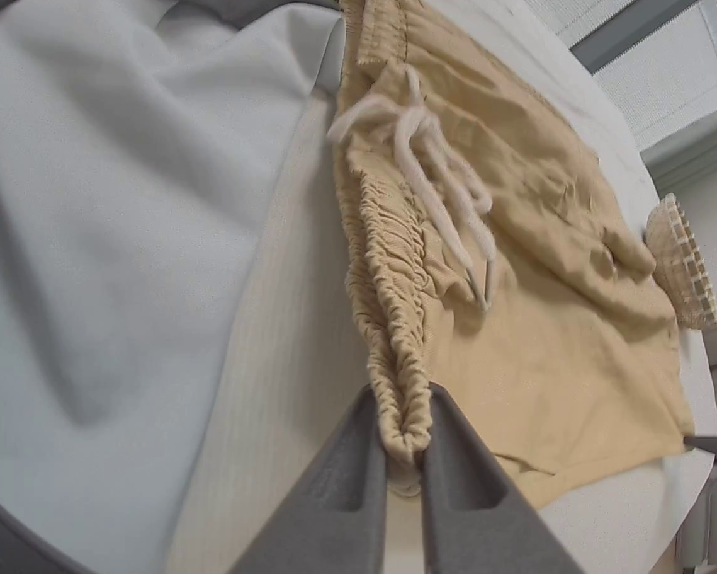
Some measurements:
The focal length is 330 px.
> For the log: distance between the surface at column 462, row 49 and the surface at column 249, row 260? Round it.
It's about 7 inches.
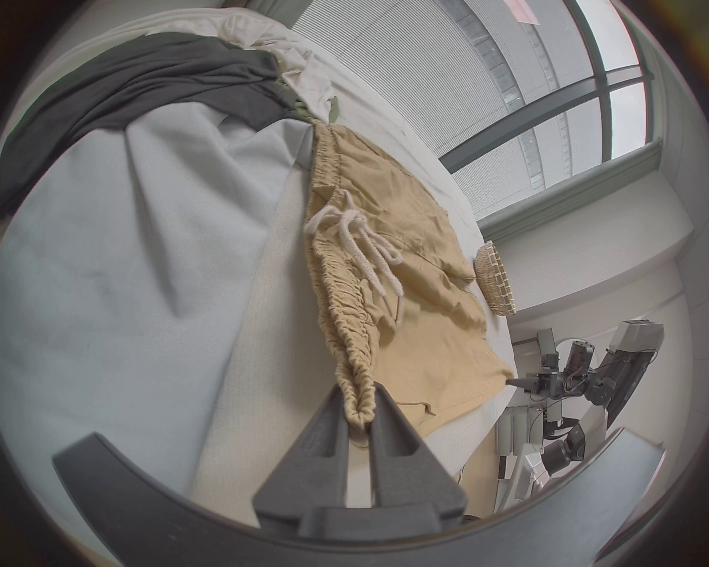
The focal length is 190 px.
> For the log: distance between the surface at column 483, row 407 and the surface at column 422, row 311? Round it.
It's about 13 inches.
